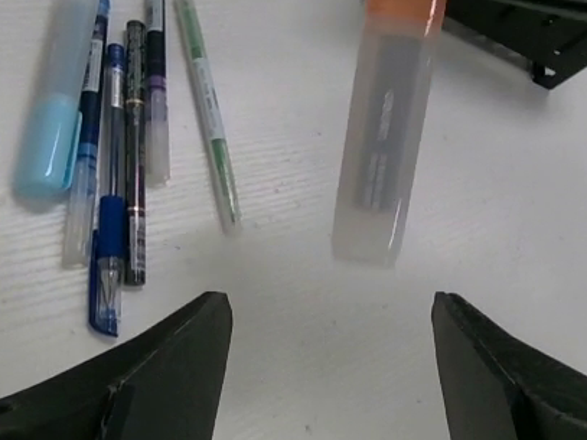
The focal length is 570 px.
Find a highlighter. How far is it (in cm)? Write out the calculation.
Location: (384, 133)
Opposite edges: (356, 69), (430, 80)
Size in the image = sqrt((430 - 356)^2 + (80 - 69)^2) = 75 px
Physical size ≈ 2.1 cm
Depth = focal length * physical size / size in the image = 570 * 2.1 / 75 = 16.0 cm
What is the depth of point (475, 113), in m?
0.42
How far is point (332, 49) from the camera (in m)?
0.37
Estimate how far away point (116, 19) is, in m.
0.30
